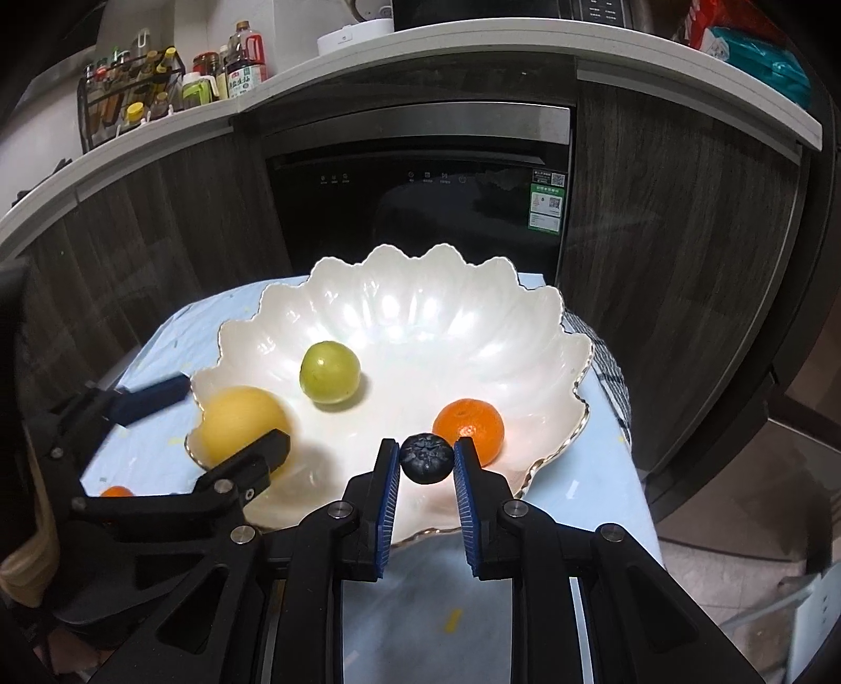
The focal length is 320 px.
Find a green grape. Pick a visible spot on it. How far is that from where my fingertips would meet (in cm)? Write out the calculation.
Where the fingertips would meet: at (427, 451), depth ~ 12.9 cm
Green grape: at (328, 376), depth ~ 22.4 cm
Ahead = object depth - fingertip depth = 22.4 - 12.9 = 9.5 cm
Right of the fingertips ~ -7.0 cm
Down from the fingertips ~ -2.6 cm
Total distance = sqrt(ahead**2 + right**2 + down**2) = sqrt(9.5**2 + (-7.0)**2 + (-2.6)**2) = 12.1 cm
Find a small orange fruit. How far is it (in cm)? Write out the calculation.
Position in the image: (474, 419)
Opposite edges: (444, 407), (501, 445)
Apparent size = sqrt((501 - 444)**2 + (445 - 407)**2) = 69 px
Real size ~ 4.2 cm
Distance = focal length * real size / apparent size = 320 * 4.2 / 69 = 19.5 cm
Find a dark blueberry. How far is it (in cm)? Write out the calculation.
Position in the image: (427, 459)
Opposite edges: (426, 433), (426, 484)
Apparent size = 484 - 433 = 51 px
Real size ~ 1.9 cm
Distance = focal length * real size / apparent size = 320 * 1.9 / 51 = 11.9 cm
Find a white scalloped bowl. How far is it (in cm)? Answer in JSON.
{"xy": [436, 329], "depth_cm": 30.1}
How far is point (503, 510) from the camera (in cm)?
7.6
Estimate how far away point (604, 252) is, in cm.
36.4
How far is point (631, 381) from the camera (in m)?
0.46
